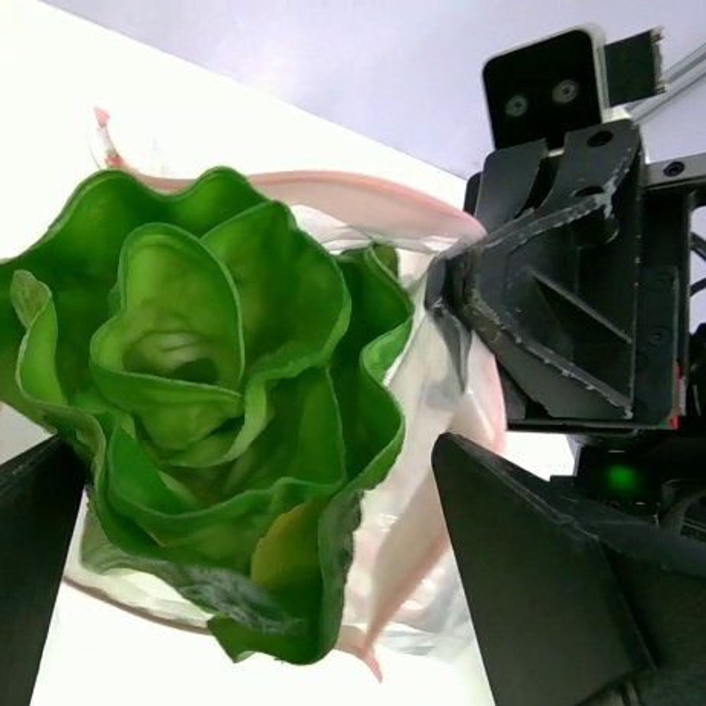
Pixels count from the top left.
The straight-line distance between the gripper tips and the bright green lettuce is 39 mm.
